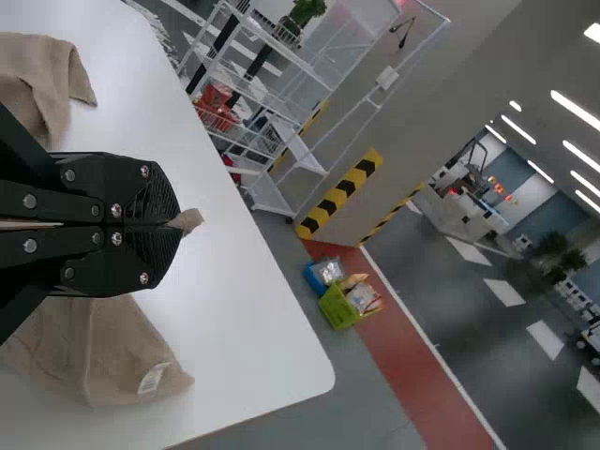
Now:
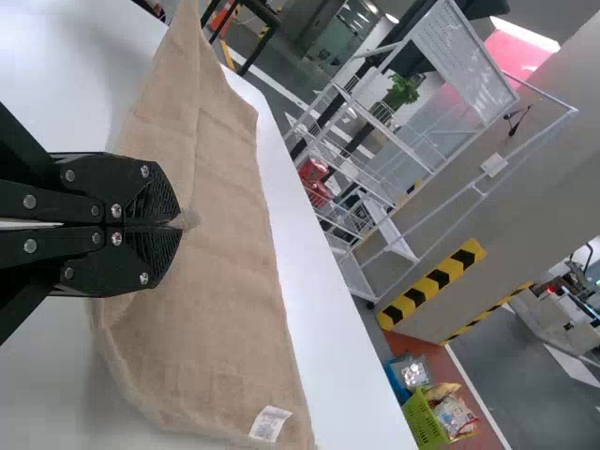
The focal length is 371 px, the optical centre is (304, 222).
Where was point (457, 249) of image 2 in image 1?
[360, 160]
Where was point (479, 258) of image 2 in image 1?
[378, 165]
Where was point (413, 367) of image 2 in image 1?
[330, 266]
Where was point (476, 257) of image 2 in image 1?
[376, 165]
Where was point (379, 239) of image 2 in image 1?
[289, 157]
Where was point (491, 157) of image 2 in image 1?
[385, 70]
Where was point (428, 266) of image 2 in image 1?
[336, 178]
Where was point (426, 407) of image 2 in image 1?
[340, 295]
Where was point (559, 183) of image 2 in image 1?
[438, 90]
